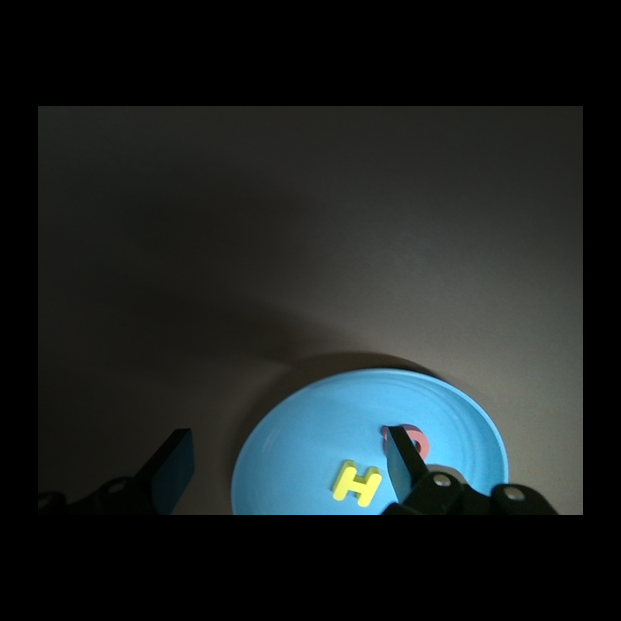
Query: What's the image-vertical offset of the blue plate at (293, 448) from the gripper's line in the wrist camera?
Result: down by 4.9 centimeters
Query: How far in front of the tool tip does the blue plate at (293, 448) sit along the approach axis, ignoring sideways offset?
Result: roughly 7.3 centimeters
